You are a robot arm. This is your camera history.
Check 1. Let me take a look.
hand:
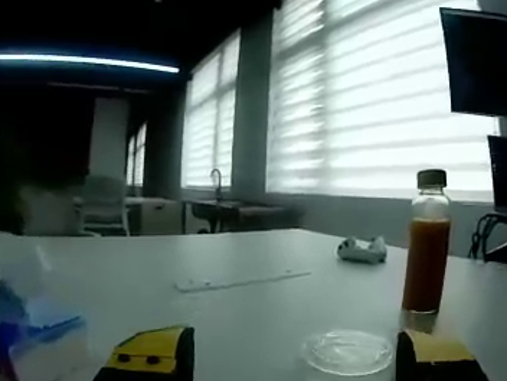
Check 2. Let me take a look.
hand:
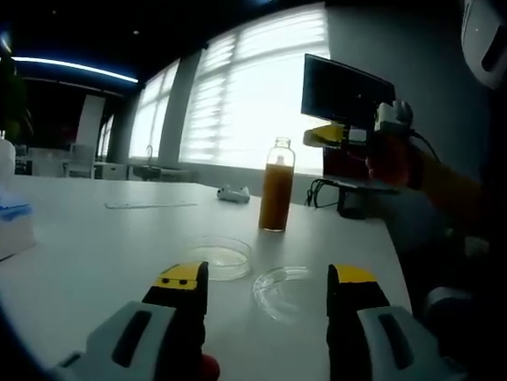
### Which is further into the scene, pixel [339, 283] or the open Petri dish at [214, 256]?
open Petri dish at [214, 256]

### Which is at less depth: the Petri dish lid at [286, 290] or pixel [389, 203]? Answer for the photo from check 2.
Petri dish lid at [286, 290]

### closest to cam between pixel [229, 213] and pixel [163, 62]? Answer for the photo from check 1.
pixel [229, 213]

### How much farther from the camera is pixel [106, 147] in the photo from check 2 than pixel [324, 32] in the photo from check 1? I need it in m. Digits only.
2.0

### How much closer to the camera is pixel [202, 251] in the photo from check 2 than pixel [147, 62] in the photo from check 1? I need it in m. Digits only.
3.7

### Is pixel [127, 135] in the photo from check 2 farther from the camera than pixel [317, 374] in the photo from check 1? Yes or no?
Yes.

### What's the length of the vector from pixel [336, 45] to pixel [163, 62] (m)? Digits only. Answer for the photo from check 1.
3.0

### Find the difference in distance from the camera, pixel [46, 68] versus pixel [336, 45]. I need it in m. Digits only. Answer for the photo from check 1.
1.4

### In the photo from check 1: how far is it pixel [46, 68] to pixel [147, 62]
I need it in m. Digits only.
1.5

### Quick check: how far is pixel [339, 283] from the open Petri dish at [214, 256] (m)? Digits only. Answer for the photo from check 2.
0.2

